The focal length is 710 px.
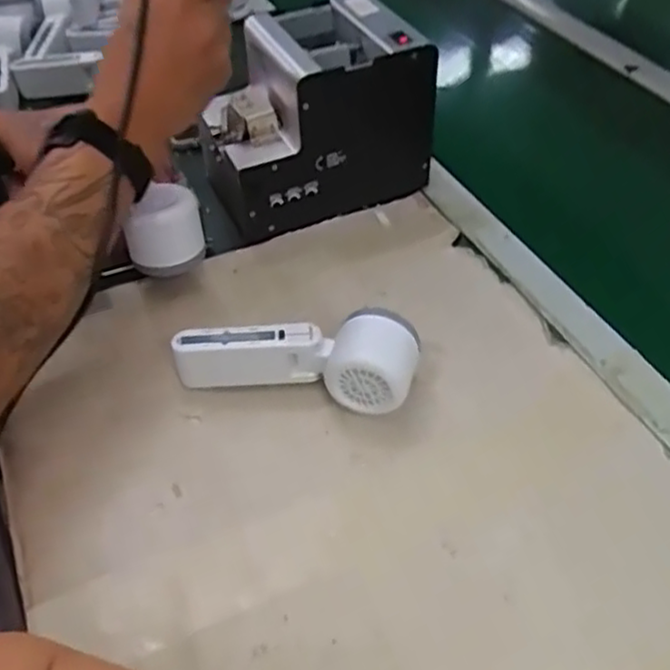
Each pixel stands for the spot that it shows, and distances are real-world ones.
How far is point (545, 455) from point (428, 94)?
12.12 inches

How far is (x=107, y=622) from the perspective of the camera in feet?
1.33

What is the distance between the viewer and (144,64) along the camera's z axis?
45.5cm

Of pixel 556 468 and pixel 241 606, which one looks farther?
pixel 556 468

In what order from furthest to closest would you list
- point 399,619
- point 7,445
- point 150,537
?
point 7,445 > point 150,537 > point 399,619

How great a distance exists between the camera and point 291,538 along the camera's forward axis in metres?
0.44

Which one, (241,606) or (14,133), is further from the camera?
(14,133)

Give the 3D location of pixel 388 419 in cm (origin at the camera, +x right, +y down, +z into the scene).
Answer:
(3.7, 5.9, 50.0)

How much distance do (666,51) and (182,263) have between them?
5.178 ft

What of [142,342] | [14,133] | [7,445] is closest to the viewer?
[7,445]

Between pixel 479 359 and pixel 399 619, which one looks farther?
pixel 479 359

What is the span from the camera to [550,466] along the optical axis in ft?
1.52

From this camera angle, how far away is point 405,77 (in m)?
0.56

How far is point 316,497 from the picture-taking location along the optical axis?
0.46m

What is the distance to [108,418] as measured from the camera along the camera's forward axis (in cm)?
49.5

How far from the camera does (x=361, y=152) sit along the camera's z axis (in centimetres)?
59.7

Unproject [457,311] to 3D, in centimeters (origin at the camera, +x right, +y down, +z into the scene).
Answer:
(9.7, -1.8, 56.5)

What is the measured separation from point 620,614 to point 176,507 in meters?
0.27

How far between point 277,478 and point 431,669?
5.91 inches

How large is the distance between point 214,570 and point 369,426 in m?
0.14

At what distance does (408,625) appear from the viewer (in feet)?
1.30

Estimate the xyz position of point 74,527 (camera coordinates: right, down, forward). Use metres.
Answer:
(-0.161, 0.119, 0.442)

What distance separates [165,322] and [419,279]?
0.21m
